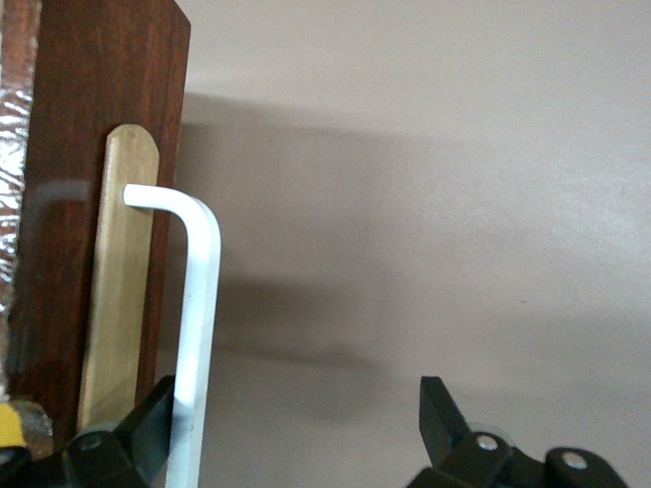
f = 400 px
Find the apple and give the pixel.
not in frame
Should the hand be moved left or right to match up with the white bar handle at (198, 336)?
left
